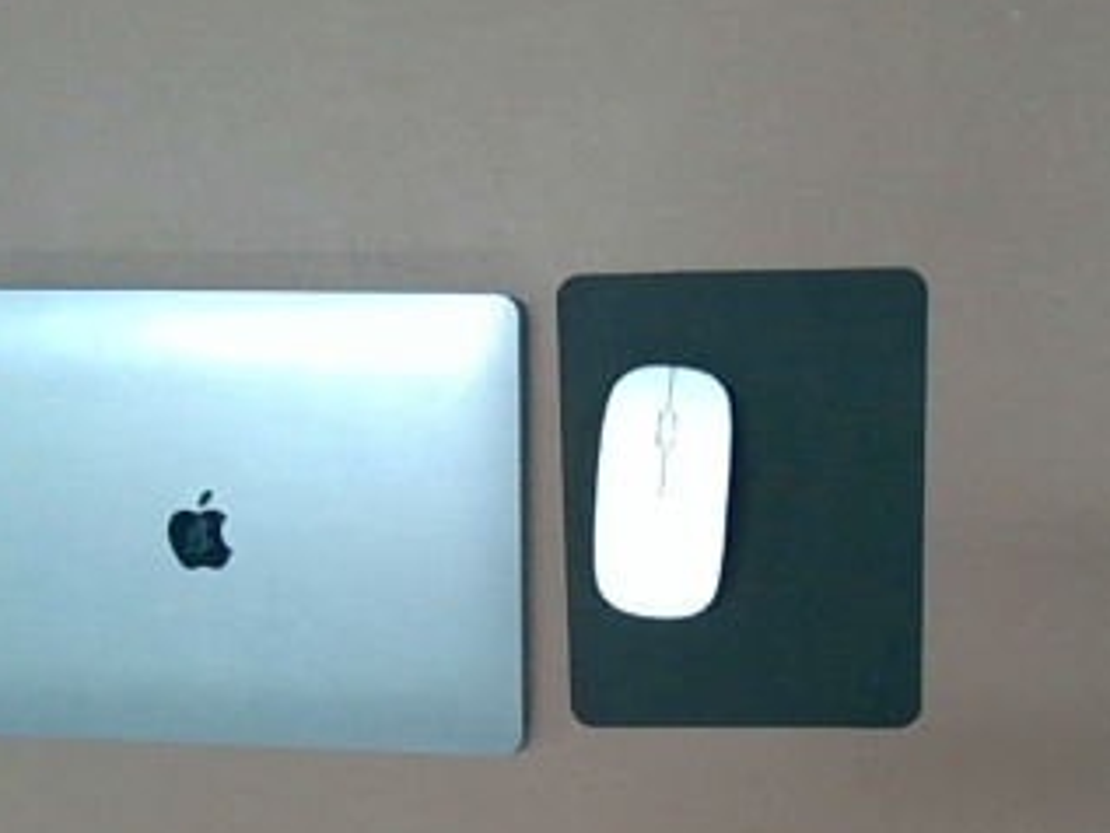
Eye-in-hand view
Input: Suppose the silver laptop is moved to where the mouse now sits. Which way does it go in the image, right or left? Answer in JSON.
Output: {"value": "right"}
Input: Claim one: the silver laptop is bigger than the mouse. Claim two: the mouse is bigger than the silver laptop. Which claim is true, claim one or claim two? Answer in JSON.
Output: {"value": "claim one"}
Input: To push the silver laptop toward the mouse, should I put my hand on the left or right side of the silver laptop, as seen from the camera? Answer in JSON.
Output: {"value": "left"}
Input: Suppose the mouse and the silver laptop traded containers that were each made to measure. Which would end up with spare room, the mouse or the silver laptop? Answer in JSON.
Output: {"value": "the mouse"}
